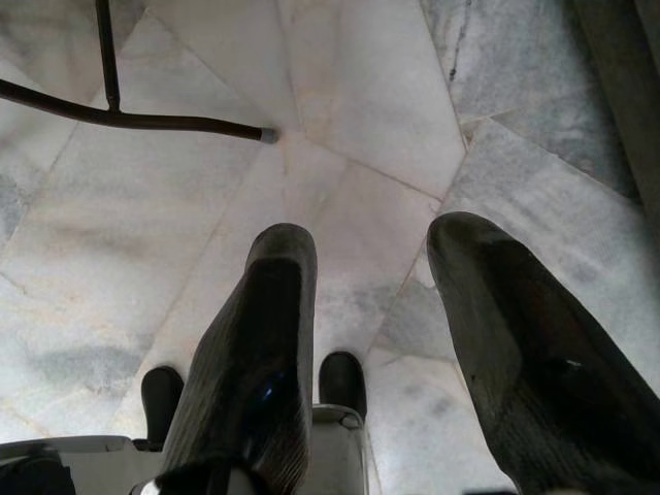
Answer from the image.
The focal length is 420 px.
Operator: Check which of the pale floor tiles at column 340, row 133 and pixel column 113, row 77 is farther from the camera.
Robot: the pale floor tiles at column 340, row 133
Operator: Give me the range from the camera to pixel column 104, row 202. Round it.
Robot: 71 cm
Operator: Please determine how far apart the pale floor tiles at column 340, row 133 and pixel column 104, row 202 are. Round it.
Robot: 42 cm
Operator: Measure the straight-line distance from pixel column 368, row 351 to pixel column 596, row 149. Round it.
Robot: 49 cm
Operator: How far into the scene is pixel column 22, row 364, counting from the camera? Round it.
Robot: 69 cm
Operator: Pixel column 88, row 138 is how far from pixel column 113, row 77? Round it.
Robot: 19 cm
Operator: How far apart, point to point, are pixel column 401, row 143 and pixel column 22, row 364? Round it.
Robot: 73 cm
